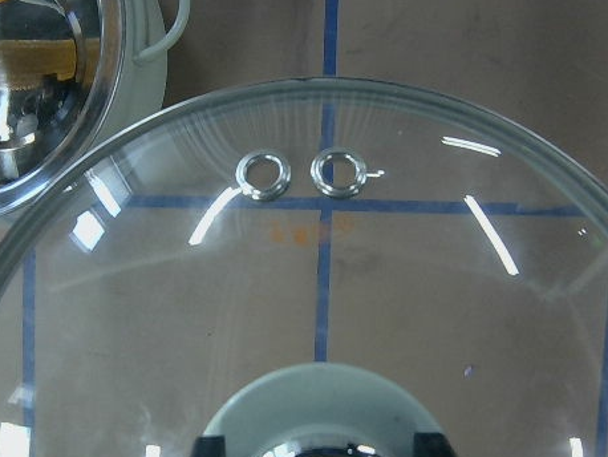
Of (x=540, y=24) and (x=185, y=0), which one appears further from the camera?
(x=540, y=24)

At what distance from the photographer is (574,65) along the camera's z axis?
1.601 feet

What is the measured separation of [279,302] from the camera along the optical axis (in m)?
0.50

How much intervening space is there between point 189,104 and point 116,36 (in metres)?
0.18

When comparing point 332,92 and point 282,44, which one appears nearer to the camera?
point 332,92

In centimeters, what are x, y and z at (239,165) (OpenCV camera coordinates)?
(-2.3, -2.3, 22.3)

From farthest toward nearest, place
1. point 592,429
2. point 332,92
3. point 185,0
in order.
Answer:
point 592,429 → point 185,0 → point 332,92

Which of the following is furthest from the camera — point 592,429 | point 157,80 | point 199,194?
point 592,429

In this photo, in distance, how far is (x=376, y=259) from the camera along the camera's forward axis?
19.66 inches

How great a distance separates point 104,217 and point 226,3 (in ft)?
1.02

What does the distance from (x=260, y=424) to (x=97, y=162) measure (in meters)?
0.11

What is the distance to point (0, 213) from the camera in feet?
1.17

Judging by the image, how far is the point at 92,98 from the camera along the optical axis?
360mm

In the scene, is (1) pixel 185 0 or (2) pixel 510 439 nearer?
(1) pixel 185 0

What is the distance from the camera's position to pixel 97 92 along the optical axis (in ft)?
1.17

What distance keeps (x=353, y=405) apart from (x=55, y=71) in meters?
0.37

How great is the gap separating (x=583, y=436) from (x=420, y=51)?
0.32m

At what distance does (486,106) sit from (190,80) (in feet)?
0.77

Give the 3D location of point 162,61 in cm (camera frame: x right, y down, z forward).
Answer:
(-9.8, -11.5, 42.2)

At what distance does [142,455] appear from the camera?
23.8 centimetres

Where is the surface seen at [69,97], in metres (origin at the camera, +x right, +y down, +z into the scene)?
(-0.168, -0.094, 0.435)

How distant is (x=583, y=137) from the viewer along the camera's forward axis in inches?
19.41

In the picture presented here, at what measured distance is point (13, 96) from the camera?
438mm
